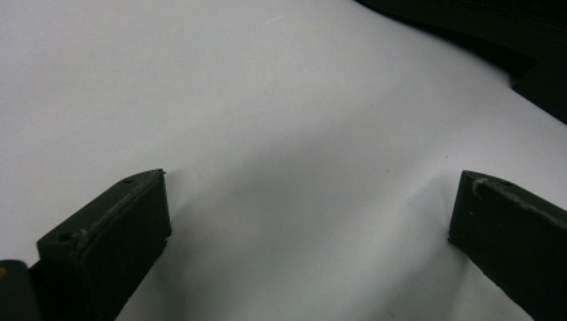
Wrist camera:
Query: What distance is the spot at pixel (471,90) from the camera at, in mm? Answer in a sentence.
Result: The spot at pixel (471,90) lies at roughly 128 mm from the camera.
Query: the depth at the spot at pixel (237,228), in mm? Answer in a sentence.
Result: Relative to the camera, the spot at pixel (237,228) sits at a depth of 104 mm.
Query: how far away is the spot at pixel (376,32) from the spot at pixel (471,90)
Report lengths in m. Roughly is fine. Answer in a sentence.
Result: The 3D distance between the spot at pixel (471,90) and the spot at pixel (376,32) comes to 0.05 m.
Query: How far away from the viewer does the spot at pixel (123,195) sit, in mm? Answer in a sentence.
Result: The distance between the lens and the spot at pixel (123,195) is 70 mm.
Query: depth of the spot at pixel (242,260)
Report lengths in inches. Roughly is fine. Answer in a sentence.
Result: Relative to the camera, the spot at pixel (242,260) sits at a depth of 4 in.
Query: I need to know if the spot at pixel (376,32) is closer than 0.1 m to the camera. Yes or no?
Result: no
